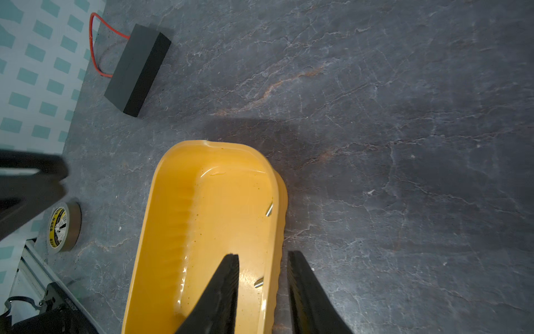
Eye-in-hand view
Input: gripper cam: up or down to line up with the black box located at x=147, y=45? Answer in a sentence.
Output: For the jaws to point directly at the black box located at x=147, y=45, the camera frame direction is up.
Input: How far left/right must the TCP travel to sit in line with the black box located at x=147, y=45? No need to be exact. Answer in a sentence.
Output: The left/right displacement of the black box located at x=147, y=45 relative to the tool tip is 23 centimeters to the left.
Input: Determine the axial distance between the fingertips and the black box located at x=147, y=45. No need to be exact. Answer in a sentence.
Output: Only counting the approach direction, the black box located at x=147, y=45 is forward of the fingertip plane by 36 centimeters.
